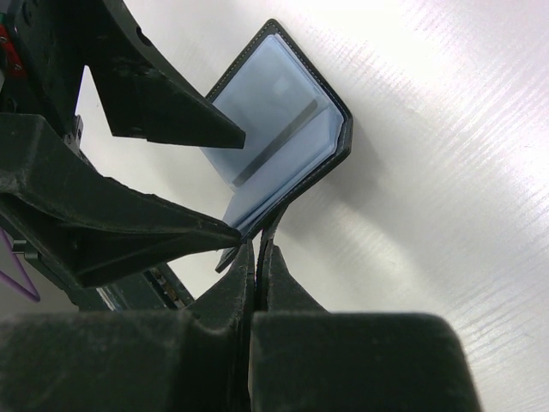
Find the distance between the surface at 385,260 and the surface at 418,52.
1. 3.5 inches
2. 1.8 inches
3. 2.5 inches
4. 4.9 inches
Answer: 4. 4.9 inches
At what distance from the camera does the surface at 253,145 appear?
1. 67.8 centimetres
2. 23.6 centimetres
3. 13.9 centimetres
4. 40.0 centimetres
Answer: 2. 23.6 centimetres
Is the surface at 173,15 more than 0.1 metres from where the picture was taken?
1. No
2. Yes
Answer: 2. Yes
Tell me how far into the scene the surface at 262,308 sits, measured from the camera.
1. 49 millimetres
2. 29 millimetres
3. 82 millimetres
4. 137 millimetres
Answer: 3. 82 millimetres
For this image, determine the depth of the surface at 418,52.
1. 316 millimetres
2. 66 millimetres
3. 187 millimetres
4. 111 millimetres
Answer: 3. 187 millimetres
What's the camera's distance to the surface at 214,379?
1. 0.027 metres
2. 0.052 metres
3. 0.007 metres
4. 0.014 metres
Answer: 2. 0.052 metres
